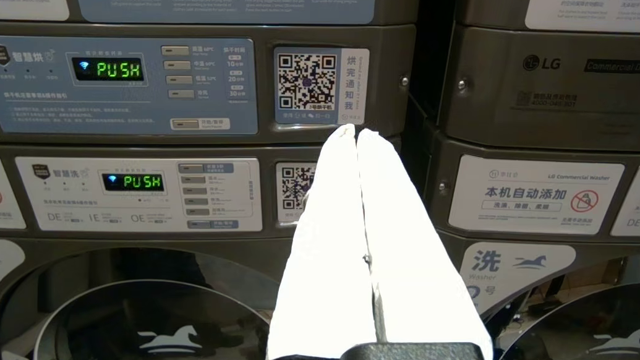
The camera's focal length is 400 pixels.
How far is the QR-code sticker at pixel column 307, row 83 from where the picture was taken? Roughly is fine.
44 centimeters.
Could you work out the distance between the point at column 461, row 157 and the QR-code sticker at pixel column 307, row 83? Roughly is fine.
21 centimeters.
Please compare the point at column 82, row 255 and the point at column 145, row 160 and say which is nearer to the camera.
The point at column 145, row 160.
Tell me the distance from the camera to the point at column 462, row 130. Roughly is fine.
48 centimeters.
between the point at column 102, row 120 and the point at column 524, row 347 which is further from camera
The point at column 524, row 347.
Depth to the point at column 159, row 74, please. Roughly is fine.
42 centimeters.
